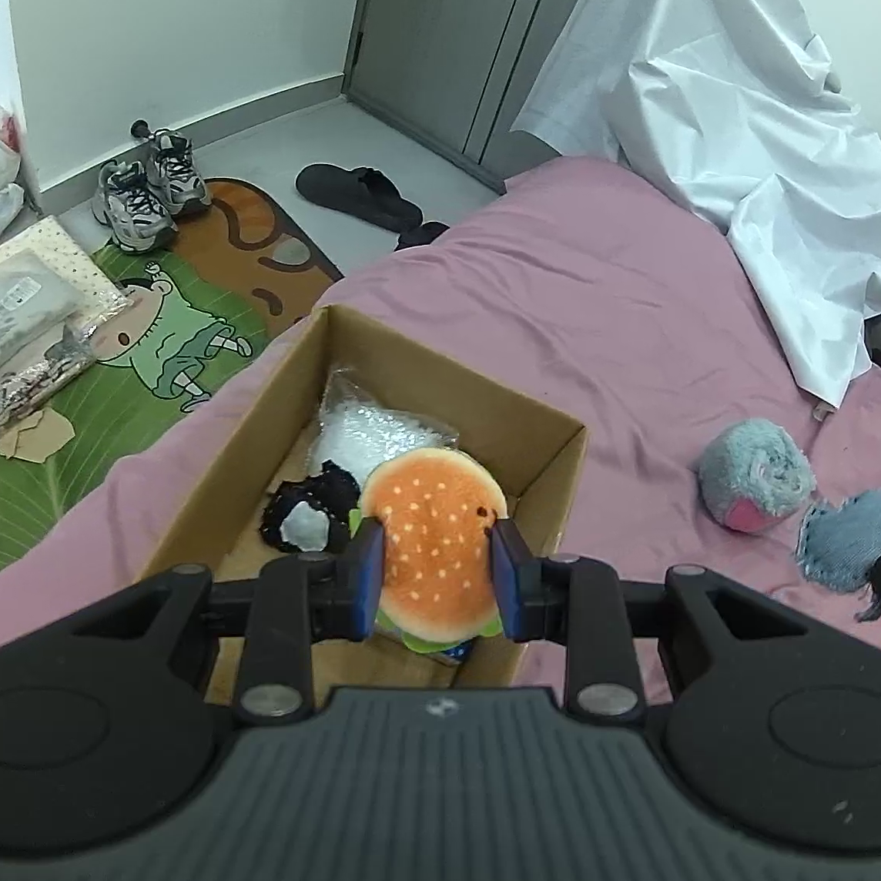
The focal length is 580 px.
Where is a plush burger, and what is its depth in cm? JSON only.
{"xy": [433, 548], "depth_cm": 14.2}
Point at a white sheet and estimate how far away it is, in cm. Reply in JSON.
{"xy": [740, 136], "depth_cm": 63.6}
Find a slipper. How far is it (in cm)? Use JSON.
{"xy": [359, 190], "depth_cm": 110.6}
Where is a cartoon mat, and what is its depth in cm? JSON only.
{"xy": [162, 352], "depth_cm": 85.4}
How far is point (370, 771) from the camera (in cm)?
4.8
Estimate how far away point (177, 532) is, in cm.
21.1
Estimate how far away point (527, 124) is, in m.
0.778
